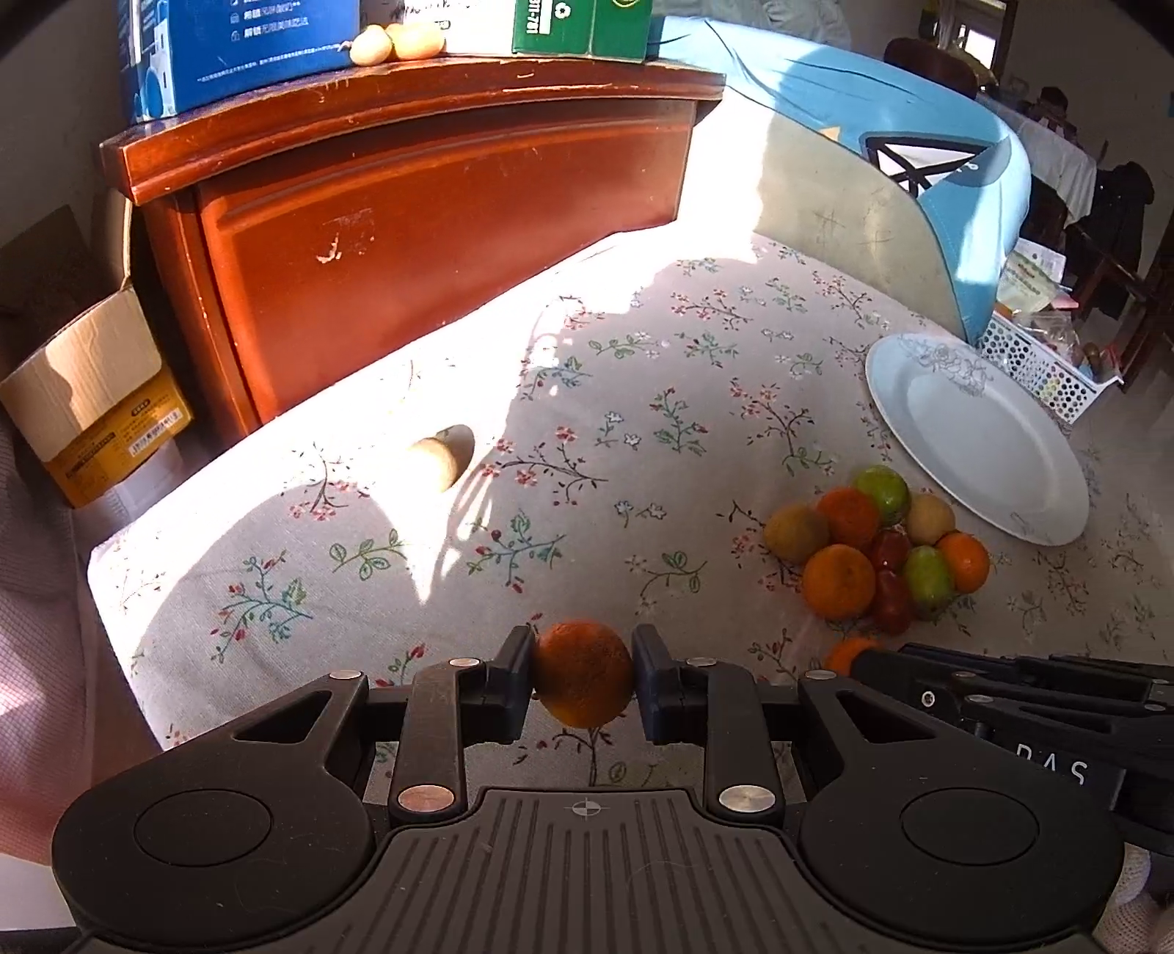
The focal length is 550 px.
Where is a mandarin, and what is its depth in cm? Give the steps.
Position in the image: (584, 683)
Edge pixels: (581, 621), (585, 730)
Apparent span = √((585 - 581)² + (730 - 621)²) = 109 px
Physical span ≈ 2.8 cm
Depth = focal length · physical span / apparent span = 550 · 2.8 / 109 = 14.1 cm
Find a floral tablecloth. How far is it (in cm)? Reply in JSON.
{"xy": [309, 588], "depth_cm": 20.4}
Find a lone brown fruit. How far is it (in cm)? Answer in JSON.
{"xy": [442, 457], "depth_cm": 23.5}
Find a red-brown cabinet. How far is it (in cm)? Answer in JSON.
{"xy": [412, 221], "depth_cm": 27.7}
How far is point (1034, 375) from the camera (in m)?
0.965
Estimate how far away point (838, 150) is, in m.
0.375
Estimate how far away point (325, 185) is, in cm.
21.9
